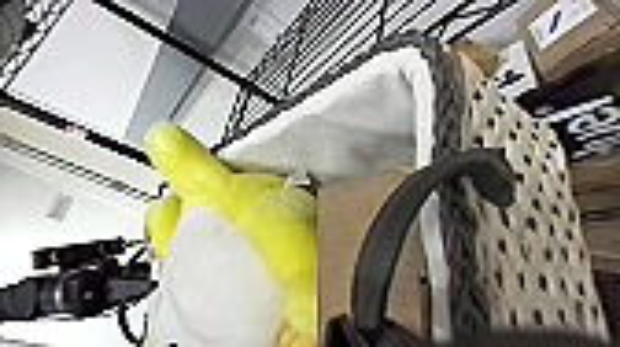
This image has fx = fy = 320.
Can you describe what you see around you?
I see a soft yellow and white plush toy beside a cream woven basket with a dark braided rim, a dark handle and a white lining. A plain brown cardboard surface is in front of the basket, and more boxes are at the upper right. Behind them are black wire shelving, pale walls or ceiling panels, and some black equipment on the left.
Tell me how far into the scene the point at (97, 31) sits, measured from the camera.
0.90 m
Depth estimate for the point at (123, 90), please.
1.12 m
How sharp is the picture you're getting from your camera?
Blurry and low-resolution
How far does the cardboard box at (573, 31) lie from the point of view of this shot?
0.46 m
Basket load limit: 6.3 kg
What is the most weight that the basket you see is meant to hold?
6.3 kg
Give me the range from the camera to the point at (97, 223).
2.41 m
